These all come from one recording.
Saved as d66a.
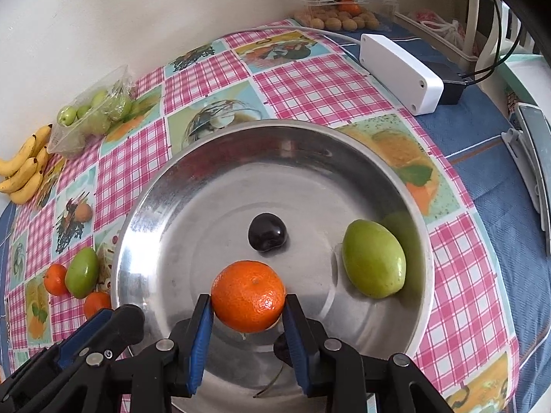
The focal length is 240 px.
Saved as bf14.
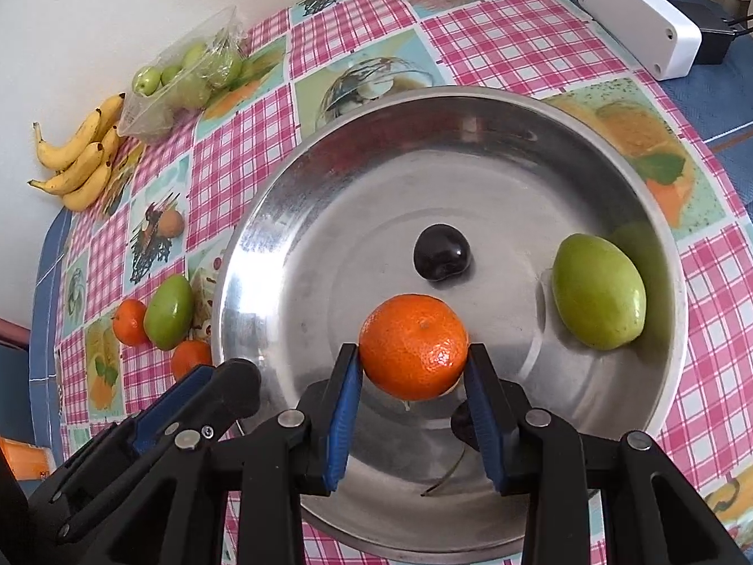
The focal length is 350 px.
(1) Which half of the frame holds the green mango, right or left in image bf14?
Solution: Left.
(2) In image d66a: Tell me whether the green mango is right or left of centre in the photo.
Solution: Left.
